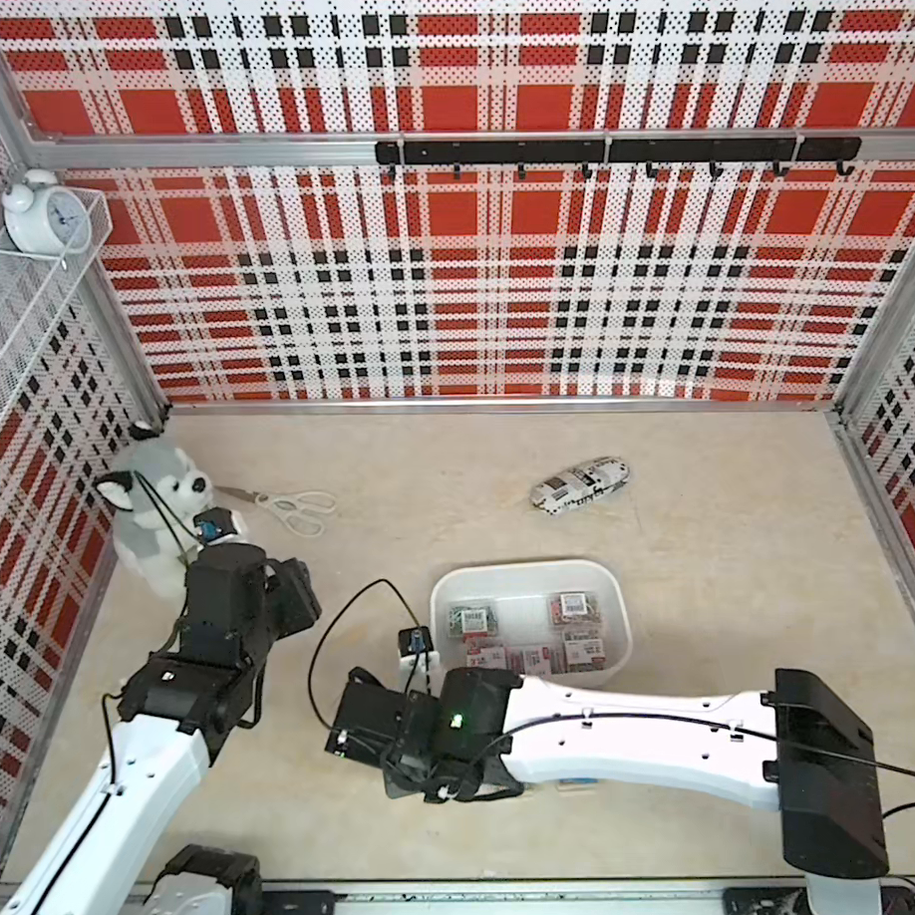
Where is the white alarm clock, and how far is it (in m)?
(38, 215), 0.810 m
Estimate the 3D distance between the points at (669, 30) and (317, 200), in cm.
48.2
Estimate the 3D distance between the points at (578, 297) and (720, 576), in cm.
47.1
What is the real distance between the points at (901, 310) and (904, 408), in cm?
15.1
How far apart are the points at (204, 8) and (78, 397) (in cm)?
54.6
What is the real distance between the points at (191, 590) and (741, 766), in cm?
43.0
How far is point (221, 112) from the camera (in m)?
0.894
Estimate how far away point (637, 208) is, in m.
1.013
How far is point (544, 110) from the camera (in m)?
0.899
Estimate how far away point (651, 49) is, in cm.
84.8
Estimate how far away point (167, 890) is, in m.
0.619
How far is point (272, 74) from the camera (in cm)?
86.3
